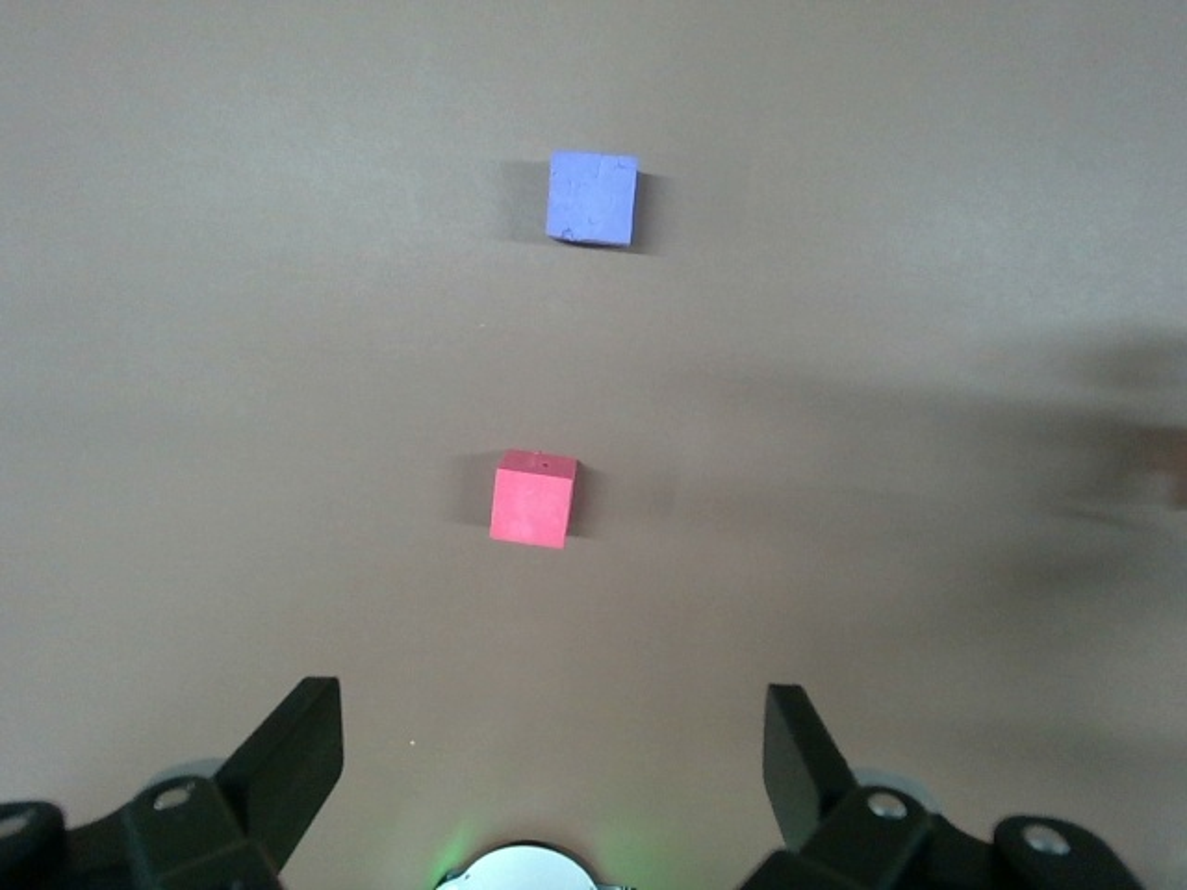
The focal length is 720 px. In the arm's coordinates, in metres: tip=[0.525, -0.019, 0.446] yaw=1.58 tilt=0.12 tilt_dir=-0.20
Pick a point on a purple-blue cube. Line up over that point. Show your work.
Purple-blue cube: at (594, 199)
Where the gripper would land: (600, 417)
Offset right in the picture: about 0.000 m
Offset up in the picture: about 0.168 m
Picture right, in the arm's axes = (cos(yaw), sin(yaw)) = (cos(1.58), sin(1.58)) = (-0.009, 1.000)
Picture up, in the arm's axes = (-sin(yaw), cos(yaw)) = (-1.000, -0.009)
Move = offset right * picture right + offset up * picture up = 0.000 * (-0.009, 1.000) + 0.168 * (-1.000, -0.009) = (-0.168, -0.002) m
New position = tip + move = (0.525, -0.019) + (-0.168, -0.002) = (0.357, -0.021) m
Distance to move = sqrt((-0.168)^2 + (-0.002)^2) = 0.168 m
Lined up before the move (within 0.02 m)? 0.168 >= 0.02, so no
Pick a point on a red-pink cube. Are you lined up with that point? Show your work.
Red-pink cube: at (533, 501)
Where the gripper would land: (600, 417)
Offset right in the picture: about -0.053 m
Offset up in the picture: about -0.058 m
Picture right, in the arm's axes = (cos(yaw), sin(yaw)) = (cos(1.58), sin(1.58)) = (-0.009, 1.000)
Picture up, in the arm's axes = (-sin(yaw), cos(yaw)) = (-1.000, -0.009)
Move = offset right * picture right + offset up * picture up = -0.053 * (-0.009, 1.000) + (-0.058) * (-1.000, -0.009) = (0.058, -0.052) m
New position = tip + move = (0.525, -0.019) + (0.058, -0.052) = (0.583, -0.071) m
Distance to move = sqrt(0.058^2 + (-0.052)^2) = 0.078 m
Lined up (within 0.02 m)? 0.078 >= 0.02, so no
